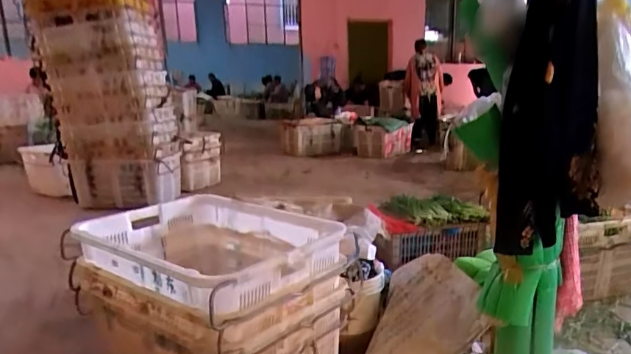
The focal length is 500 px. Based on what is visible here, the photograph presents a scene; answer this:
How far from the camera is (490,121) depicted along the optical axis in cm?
121.8

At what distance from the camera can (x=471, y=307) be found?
1485 mm

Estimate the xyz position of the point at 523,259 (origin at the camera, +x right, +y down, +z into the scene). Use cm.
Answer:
(53.1, 21.2, 120.5)

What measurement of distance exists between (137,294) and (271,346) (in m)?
0.37

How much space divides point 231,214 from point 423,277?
27.82 inches

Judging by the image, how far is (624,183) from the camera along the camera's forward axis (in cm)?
98.0

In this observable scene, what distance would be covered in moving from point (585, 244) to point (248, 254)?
1.43m

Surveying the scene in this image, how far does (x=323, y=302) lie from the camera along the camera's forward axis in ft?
4.33

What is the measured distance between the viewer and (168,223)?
166.0cm

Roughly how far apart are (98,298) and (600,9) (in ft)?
4.81

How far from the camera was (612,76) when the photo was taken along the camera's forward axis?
3.351 feet

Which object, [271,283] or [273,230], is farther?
[273,230]

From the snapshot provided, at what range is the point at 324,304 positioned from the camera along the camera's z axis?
1.32 meters

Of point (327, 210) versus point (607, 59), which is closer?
point (607, 59)

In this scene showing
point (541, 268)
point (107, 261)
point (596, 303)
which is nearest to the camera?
point (541, 268)

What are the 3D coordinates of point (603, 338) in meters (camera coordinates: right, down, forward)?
(1.104, 0.620, 1.751)

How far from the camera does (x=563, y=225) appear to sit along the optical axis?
1.23 m

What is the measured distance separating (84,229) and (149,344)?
1.195 feet

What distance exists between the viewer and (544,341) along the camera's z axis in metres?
1.28

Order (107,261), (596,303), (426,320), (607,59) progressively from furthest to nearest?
(596,303) → (426,320) → (107,261) → (607,59)

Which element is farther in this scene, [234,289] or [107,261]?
[107,261]

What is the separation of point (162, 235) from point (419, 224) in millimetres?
1151

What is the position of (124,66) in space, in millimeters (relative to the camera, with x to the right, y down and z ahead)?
(-937, -543, 2668)
